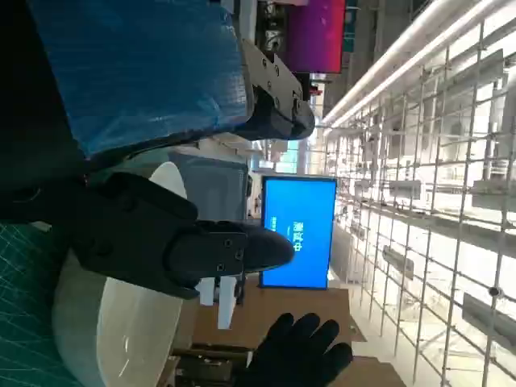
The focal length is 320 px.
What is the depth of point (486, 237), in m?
2.705
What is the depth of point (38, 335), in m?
0.215
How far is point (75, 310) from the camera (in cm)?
21.3
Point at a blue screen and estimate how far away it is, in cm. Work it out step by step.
Pixel: (297, 234)
Edge pixels: (295, 288), (299, 176)
Apparent span = √((299 − 295)² + (288 − 176)²) = 112 px
Real span ≈ 53.6 cm
Depth = focal length × real span / apparent span = 320 × 53.6 / 112 = 153.1 cm
